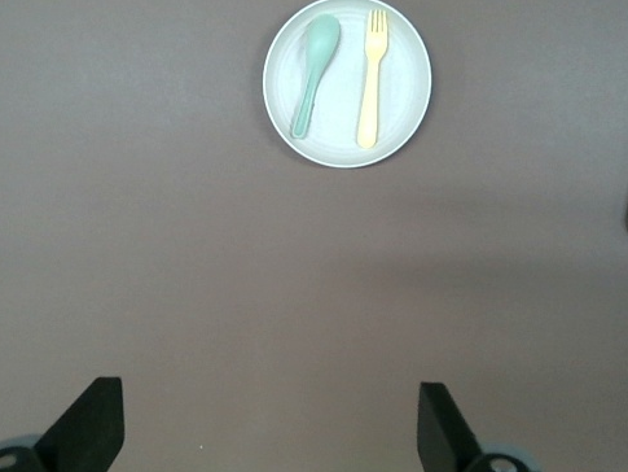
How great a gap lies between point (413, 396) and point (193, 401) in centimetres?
30.1

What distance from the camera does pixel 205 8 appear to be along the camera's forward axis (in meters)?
0.594

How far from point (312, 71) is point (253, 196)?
0.170m

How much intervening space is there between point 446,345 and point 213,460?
363 mm

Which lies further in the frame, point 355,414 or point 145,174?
point 355,414

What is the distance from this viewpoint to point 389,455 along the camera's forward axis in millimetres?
704

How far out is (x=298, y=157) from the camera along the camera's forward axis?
629 mm

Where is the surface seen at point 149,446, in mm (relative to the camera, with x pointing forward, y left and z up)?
(707, 232, -296)

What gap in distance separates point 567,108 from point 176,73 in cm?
48.2

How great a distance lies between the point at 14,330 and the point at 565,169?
75.4 centimetres

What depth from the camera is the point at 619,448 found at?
2.291 feet

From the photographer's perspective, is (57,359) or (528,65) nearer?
(528,65)

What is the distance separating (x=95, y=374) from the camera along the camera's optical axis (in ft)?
2.255

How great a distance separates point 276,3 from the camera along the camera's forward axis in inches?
23.36

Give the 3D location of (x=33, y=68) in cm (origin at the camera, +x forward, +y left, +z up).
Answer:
(60.8, 35.1, 21.0)

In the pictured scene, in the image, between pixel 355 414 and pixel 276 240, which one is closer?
pixel 276 240

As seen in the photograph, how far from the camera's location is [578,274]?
653 millimetres

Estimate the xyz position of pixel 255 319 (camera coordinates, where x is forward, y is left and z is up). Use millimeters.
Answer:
(669, 78, -110)

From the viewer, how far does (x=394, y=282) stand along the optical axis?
0.657 meters

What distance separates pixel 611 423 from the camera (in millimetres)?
691

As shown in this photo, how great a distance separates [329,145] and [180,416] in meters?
0.423
